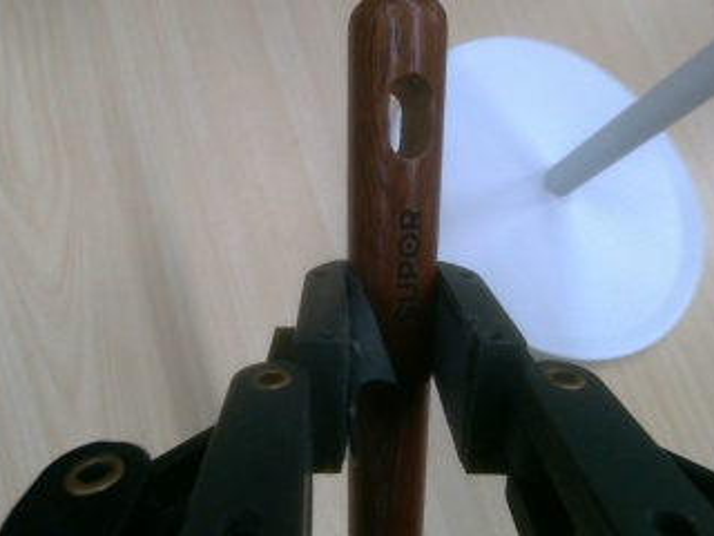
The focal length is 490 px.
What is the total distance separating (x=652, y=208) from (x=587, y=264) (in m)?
0.067

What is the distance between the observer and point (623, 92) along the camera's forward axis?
0.323 meters

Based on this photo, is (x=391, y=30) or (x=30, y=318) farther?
(x=30, y=318)

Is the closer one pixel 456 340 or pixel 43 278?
pixel 456 340

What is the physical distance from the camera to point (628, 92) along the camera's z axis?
325 millimetres

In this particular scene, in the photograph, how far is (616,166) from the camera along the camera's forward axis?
0.299 meters

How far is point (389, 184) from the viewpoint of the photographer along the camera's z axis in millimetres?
88

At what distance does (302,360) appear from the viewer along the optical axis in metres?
0.074

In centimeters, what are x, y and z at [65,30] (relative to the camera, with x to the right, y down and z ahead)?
(-14.5, -11.9, 23.5)

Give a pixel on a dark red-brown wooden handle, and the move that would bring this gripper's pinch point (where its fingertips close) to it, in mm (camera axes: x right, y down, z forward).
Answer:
(396, 168), offset (1, -24, -25)

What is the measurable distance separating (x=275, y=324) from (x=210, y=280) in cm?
3.6

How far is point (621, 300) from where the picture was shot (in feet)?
0.895

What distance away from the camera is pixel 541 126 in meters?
0.290

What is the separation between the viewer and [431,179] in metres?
0.089

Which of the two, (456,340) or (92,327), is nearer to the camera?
(456,340)

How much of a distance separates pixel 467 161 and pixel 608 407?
218mm

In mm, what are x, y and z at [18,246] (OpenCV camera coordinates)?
(-145, -9, 202)

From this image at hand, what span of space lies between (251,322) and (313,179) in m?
0.081
